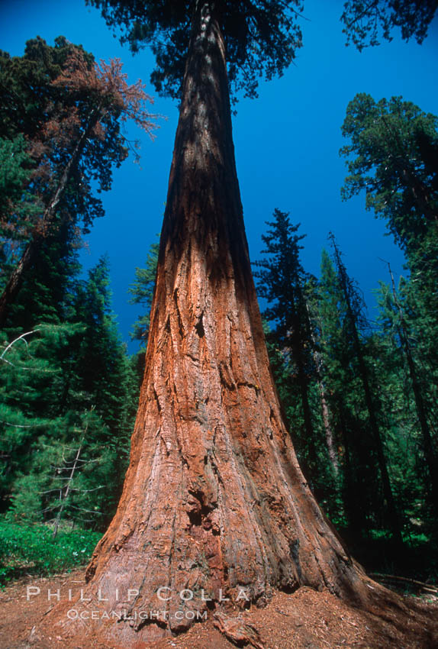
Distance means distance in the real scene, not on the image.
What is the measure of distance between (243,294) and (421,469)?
9.24 metres

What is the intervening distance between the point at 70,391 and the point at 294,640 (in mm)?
14479

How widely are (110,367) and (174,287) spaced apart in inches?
553

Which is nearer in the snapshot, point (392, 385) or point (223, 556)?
point (223, 556)

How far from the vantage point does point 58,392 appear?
1308 centimetres

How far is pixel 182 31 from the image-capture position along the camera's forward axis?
712 cm

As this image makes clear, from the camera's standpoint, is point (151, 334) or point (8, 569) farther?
point (8, 569)

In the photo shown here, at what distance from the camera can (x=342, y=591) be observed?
168 centimetres

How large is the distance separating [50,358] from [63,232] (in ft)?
21.8

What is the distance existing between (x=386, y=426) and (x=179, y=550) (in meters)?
9.86

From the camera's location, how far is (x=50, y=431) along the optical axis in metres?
9.98

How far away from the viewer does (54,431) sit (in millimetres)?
10094

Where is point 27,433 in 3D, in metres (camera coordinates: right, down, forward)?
(-6.29, 3.56, 8.56)

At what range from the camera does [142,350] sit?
62.8 ft

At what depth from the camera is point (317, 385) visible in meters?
11.4

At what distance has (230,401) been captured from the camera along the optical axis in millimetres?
2020

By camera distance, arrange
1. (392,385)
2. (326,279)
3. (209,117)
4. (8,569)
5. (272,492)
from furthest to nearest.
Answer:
(326,279), (392,385), (8,569), (209,117), (272,492)

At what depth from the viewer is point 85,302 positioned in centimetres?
1473

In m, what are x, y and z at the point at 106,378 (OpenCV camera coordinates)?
(-6.25, 2.99, 14.50)

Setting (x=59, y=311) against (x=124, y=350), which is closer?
(x=59, y=311)

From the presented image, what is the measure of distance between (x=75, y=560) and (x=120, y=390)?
1058 cm

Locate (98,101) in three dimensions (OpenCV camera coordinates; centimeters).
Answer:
(-575, -1058, 1242)

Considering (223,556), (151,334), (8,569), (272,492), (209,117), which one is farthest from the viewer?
(8,569)
